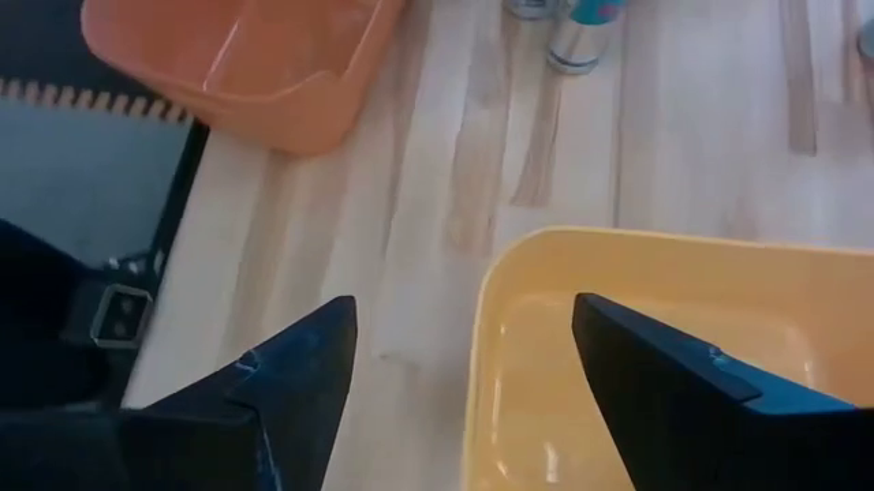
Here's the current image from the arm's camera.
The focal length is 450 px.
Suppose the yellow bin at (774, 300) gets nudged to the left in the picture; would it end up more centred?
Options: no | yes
yes

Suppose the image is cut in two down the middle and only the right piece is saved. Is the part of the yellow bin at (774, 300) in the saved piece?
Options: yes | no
yes

